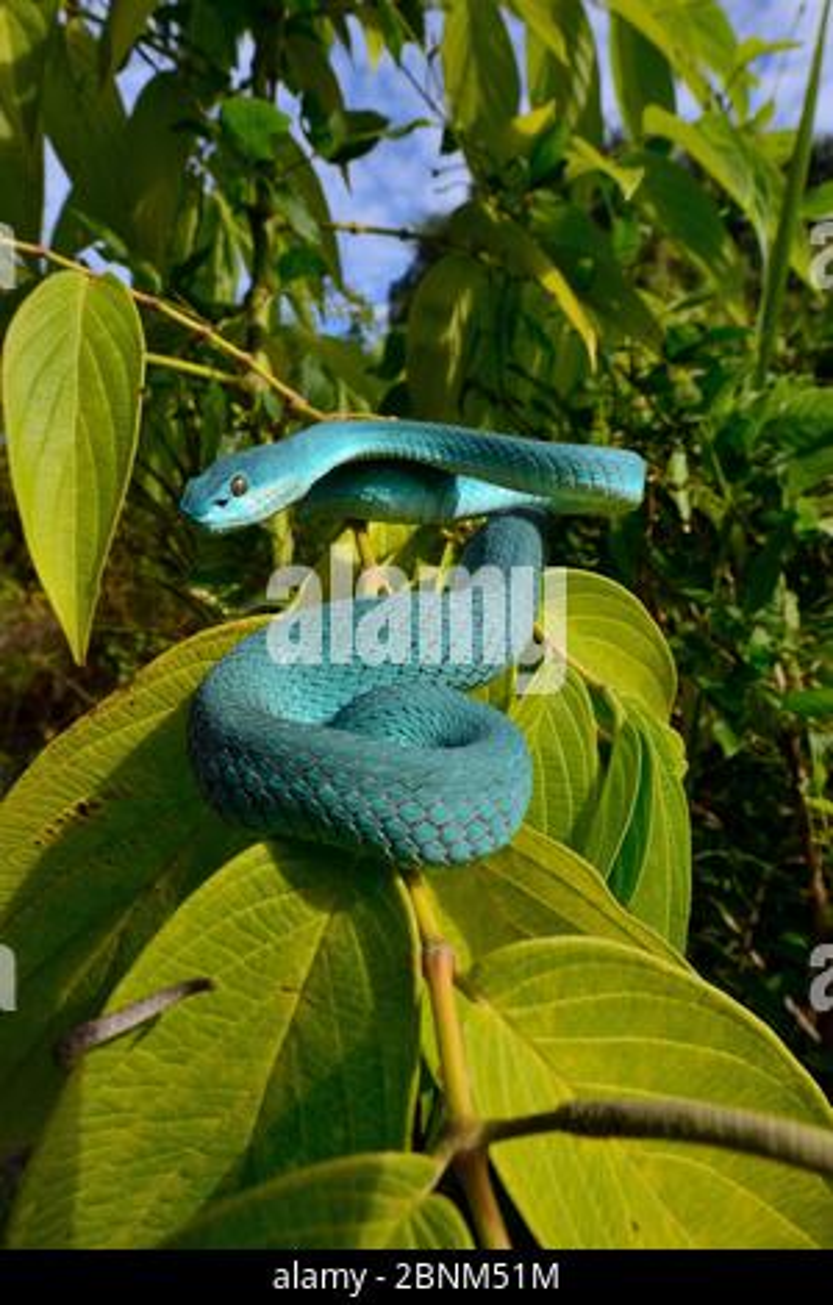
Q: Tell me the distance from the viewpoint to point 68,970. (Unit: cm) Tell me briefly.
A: Point 68,970 has a depth from the camera of 50.3 centimeters.
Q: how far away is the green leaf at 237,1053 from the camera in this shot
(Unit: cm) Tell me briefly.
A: The estimated depth of the green leaf at 237,1053 from the camera is 41.9 centimeters.
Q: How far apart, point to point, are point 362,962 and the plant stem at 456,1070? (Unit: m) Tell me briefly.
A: A string stretched from point 362,962 to the plant stem at 456,1070 would measure 0.044 meters.
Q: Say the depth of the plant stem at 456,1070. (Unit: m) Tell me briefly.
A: In camera coordinates, the plant stem at 456,1070 has a depth of 0.405 meters.
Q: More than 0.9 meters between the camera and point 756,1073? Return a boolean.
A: False
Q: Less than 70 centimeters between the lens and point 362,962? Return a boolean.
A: True
